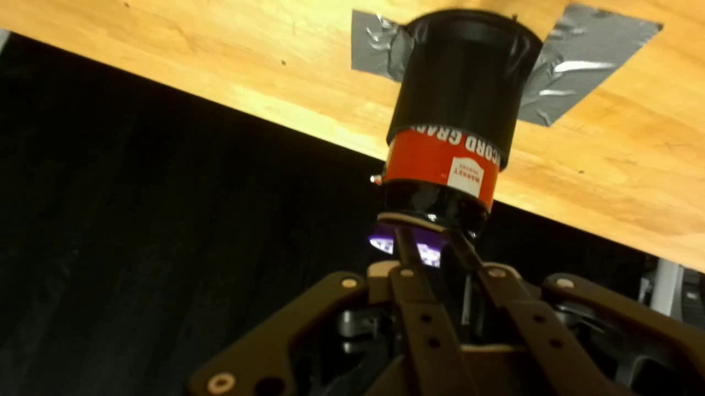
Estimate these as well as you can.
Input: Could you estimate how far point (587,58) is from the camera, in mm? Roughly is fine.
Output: 243 mm
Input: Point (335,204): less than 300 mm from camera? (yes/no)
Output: no
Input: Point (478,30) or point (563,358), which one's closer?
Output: point (563,358)
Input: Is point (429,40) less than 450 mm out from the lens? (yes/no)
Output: yes
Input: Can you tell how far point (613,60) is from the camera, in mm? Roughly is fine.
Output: 239 mm
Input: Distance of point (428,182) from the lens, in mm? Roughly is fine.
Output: 223 mm
